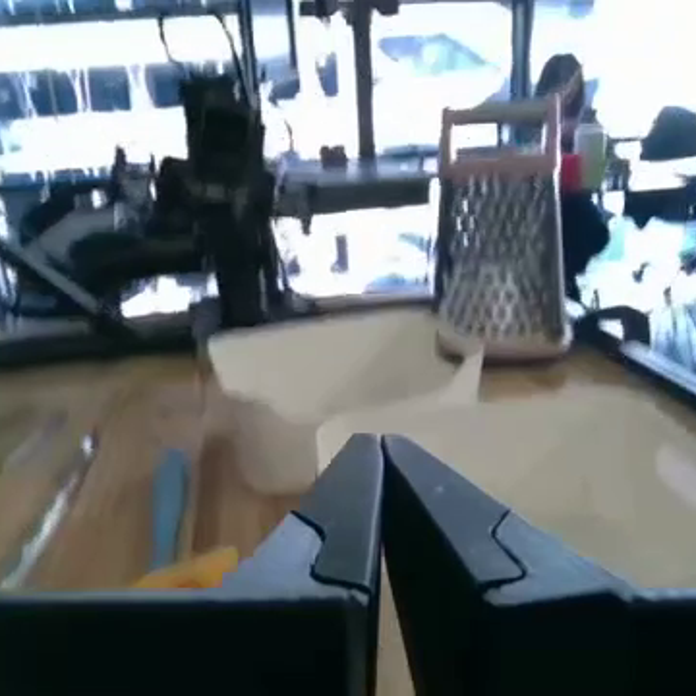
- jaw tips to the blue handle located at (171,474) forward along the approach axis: 0.30 metres
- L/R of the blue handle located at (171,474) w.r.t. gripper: Left
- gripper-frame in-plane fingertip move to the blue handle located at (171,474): Left 0.13 metres / down 0.19 metres
